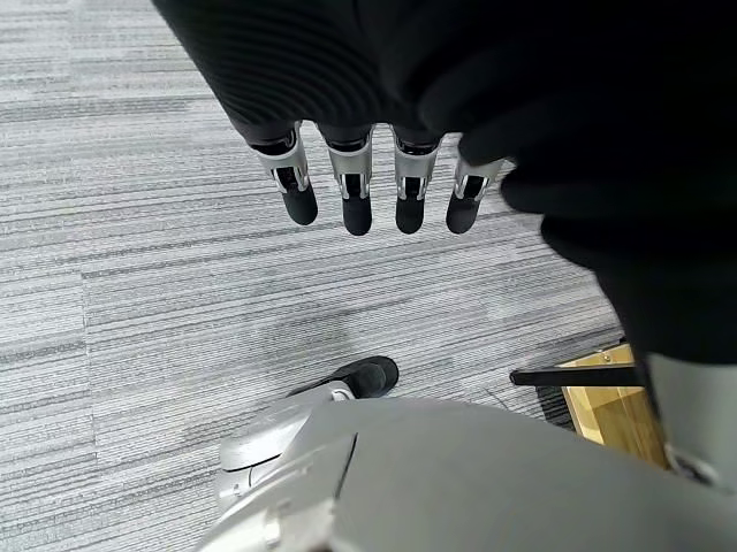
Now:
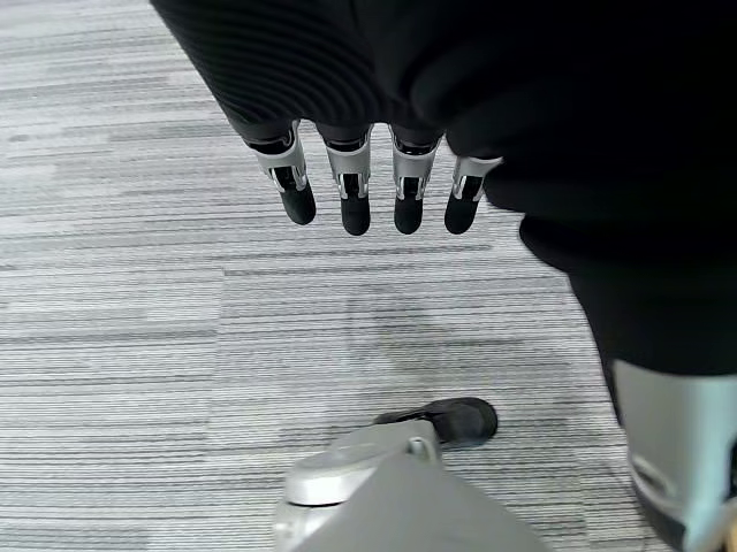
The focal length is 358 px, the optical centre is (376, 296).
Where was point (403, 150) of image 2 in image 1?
on the gripper
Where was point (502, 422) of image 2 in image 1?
[402, 371]
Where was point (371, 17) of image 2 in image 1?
on the gripper
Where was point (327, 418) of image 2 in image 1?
[235, 406]
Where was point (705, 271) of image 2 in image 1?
on the gripper
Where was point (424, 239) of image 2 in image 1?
hidden
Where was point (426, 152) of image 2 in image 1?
on the gripper
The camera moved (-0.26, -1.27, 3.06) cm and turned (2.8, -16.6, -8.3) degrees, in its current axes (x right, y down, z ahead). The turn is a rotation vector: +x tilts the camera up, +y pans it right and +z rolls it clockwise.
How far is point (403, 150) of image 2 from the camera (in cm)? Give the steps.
Same point in image 1: it moves with the camera, so can't triangulate
Depth ~ 12.4 cm
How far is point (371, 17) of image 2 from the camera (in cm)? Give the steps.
Same point in image 1: it moves with the camera, so can't triangulate
Depth ~ 4.9 cm
